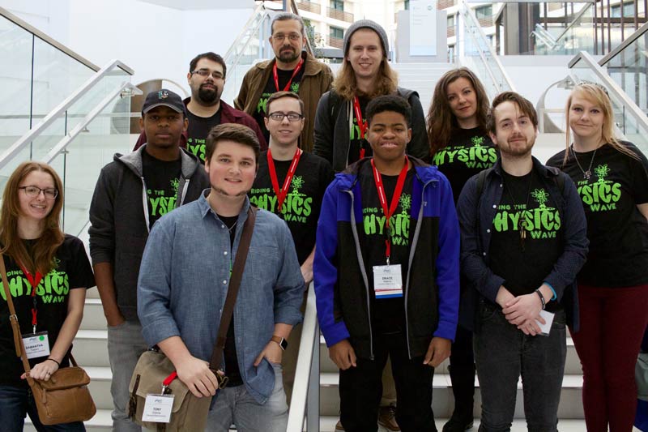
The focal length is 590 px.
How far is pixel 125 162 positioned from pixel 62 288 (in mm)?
655

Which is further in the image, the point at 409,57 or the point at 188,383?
the point at 409,57

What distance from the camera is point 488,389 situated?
2.60 m

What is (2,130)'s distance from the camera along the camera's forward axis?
480 centimetres

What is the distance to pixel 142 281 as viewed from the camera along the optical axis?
2.27 m

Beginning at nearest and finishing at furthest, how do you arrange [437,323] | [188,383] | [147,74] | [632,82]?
[188,383] → [437,323] → [632,82] → [147,74]

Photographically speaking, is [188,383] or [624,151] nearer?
[188,383]

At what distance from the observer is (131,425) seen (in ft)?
8.83

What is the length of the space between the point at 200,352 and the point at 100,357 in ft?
6.21

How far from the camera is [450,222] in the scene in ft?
8.58

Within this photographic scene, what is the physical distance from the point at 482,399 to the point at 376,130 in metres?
1.30

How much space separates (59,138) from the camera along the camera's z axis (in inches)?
189

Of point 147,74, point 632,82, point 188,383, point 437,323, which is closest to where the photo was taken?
point 188,383

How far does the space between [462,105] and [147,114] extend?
1.68 m

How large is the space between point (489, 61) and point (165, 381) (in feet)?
22.2

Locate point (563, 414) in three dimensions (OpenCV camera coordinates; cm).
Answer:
(135, 112, 334)

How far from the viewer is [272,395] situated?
91.6 inches

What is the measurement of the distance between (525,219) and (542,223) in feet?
0.25

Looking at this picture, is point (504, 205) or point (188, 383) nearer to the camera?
point (188, 383)

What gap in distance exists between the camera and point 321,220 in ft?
8.70

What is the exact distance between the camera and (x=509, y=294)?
8.41 feet

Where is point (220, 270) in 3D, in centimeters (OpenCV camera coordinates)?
(-40, 21, 229)

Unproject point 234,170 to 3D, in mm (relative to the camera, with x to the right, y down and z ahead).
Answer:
(-356, -180, 2361)
